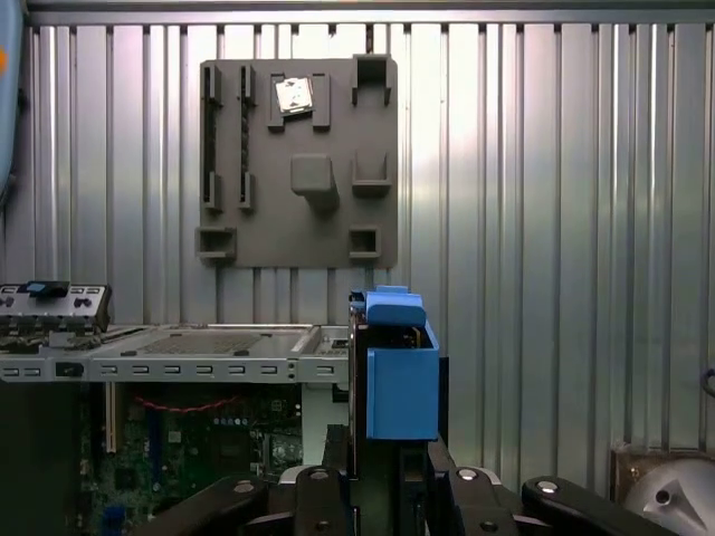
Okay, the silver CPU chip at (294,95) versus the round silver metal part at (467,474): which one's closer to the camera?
the round silver metal part
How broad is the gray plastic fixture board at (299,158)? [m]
0.199 metres
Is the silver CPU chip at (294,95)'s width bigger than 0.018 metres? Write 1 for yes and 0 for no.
1
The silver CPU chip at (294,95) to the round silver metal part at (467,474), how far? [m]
0.416 metres
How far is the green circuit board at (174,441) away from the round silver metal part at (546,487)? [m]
0.438 metres
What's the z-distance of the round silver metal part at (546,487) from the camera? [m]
0.104 metres
